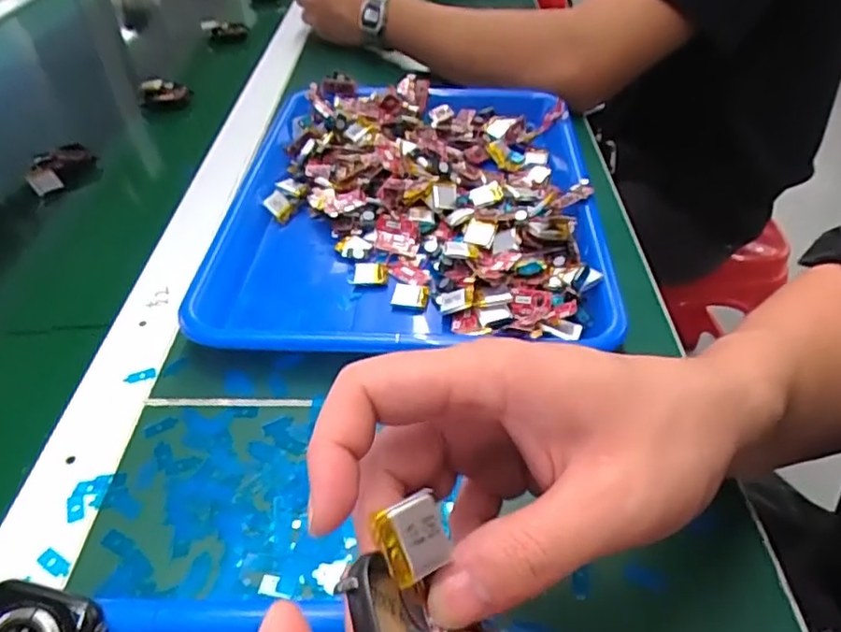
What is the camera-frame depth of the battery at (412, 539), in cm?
16.0
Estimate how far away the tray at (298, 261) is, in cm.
44.6
